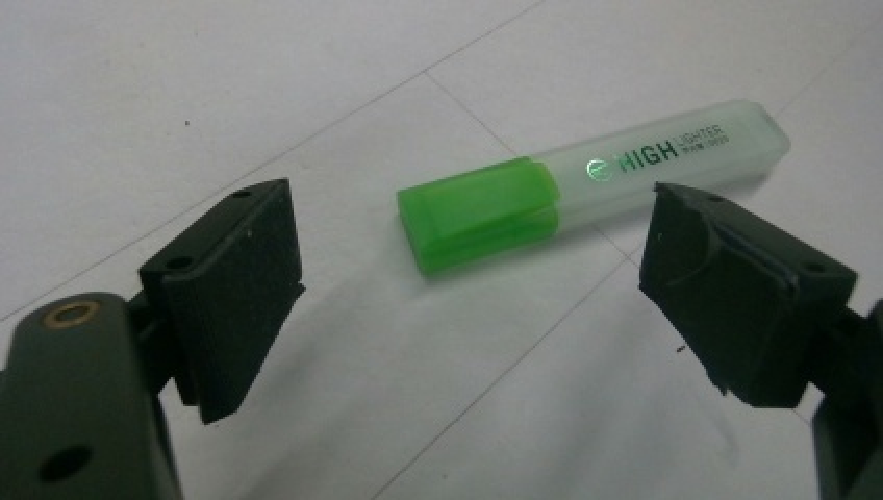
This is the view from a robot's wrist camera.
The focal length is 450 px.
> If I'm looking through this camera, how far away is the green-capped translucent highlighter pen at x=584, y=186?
Close to 5.0 in.
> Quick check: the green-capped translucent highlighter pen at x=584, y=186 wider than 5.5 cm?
No.
